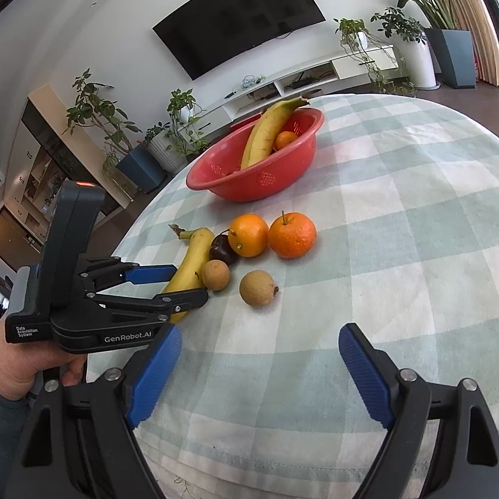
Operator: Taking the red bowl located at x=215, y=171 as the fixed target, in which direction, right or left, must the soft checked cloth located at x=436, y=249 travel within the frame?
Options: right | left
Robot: left
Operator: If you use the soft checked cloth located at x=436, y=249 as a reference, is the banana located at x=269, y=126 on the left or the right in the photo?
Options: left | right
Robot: left
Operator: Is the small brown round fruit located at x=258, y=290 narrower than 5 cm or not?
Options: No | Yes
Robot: Yes
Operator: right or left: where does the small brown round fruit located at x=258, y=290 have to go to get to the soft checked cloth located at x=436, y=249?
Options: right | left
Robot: right
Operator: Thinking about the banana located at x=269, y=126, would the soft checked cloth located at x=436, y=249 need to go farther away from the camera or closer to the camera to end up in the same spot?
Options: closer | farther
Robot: farther
